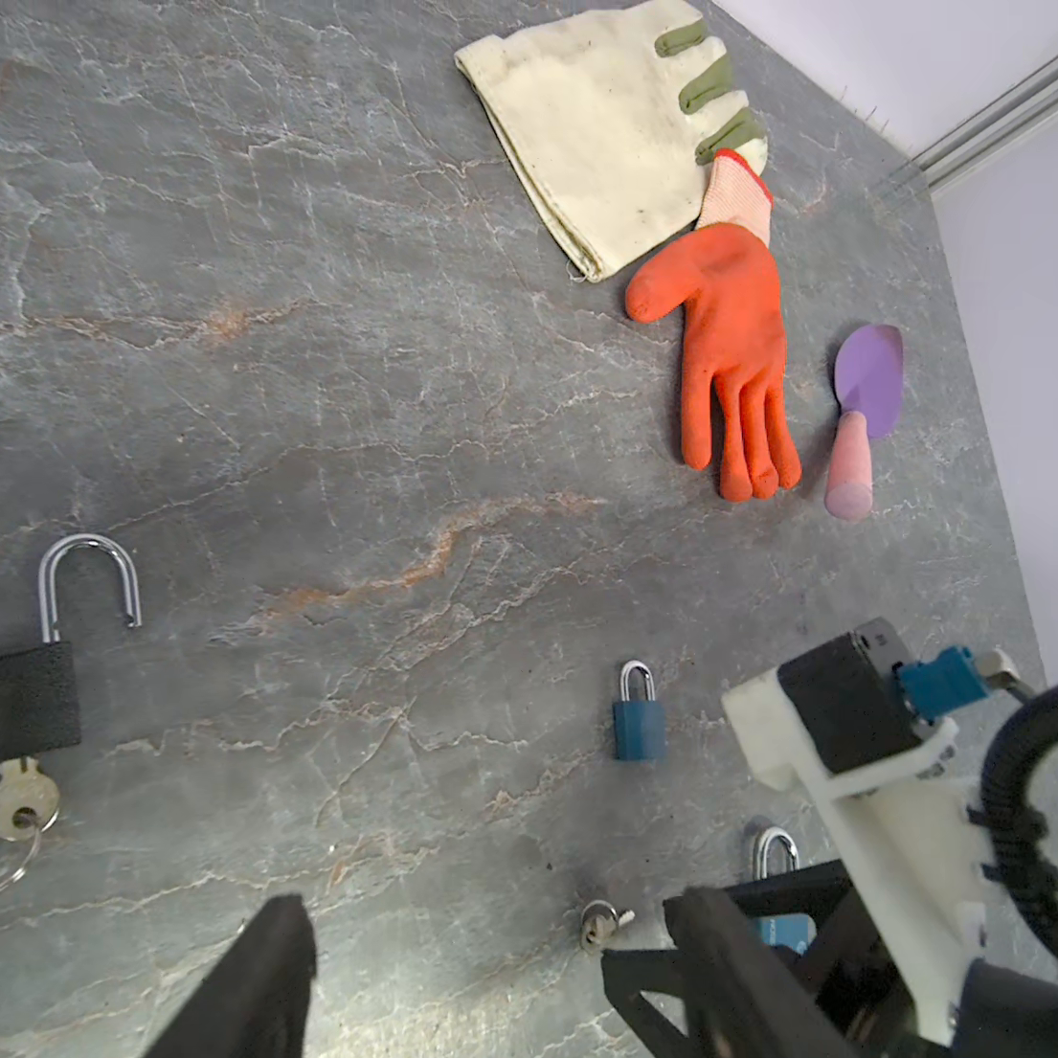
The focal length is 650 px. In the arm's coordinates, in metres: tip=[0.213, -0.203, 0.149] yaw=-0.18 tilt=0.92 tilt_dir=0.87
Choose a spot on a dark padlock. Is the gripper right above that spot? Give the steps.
Dark padlock: at (8, 704)
Spot straight below the gripper: (240, 854)
Gap right in the image ≈ -0.066 m
Gap up in the image ≈ 0.040 m
Image right, in the arm's axes = (cos(yaw), sin(yaw)) = (cos(-0.18), sin(-0.18)) = (0.984, -0.179)
Image up, in the arm's axes = (-sin(yaw), cos(yaw)) = (0.179, 0.984)
Move = gap right × image right + gap up × image up = -0.066 × (0.984, -0.179) + 0.040 × (0.179, 0.984) = (-0.058, 0.051) m
Target = tip + move = (0.213, -0.203) + (-0.058, 0.051) = (0.155, -0.152) m
Distance to move = √((-0.058)² + 0.051²) = 0.077 m
Lined up (within 0.02 m)? 0.077 ≥ 0.02, so no
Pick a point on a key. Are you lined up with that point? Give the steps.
Key: at (27, 787)
Spot straight below the gripper: (240, 854)
Gap right in the image ≈ -0.059 m
Gap up in the image ≈ 0.020 m
Image right, in the arm's axes = (cos(yaw), sin(yaw)) = (cos(-0.18), sin(-0.18)) = (0.984, -0.179)
Image up, in the arm's axes = (-sin(yaw), cos(yaw)) = (0.179, 0.984)
Move = gap right × image right + gap up × image up = -0.059 × (0.984, -0.179) + 0.020 × (0.179, 0.984) = (-0.054, 0.030) m
Target = tip + move = (0.213, -0.203) + (-0.054, 0.030) = (0.159, -0.173) m
Distance to move = √((-0.054)² + 0.030²) = 0.062 m
Lined up (within 0.02 m)? 0.062 ≥ 0.02, so no
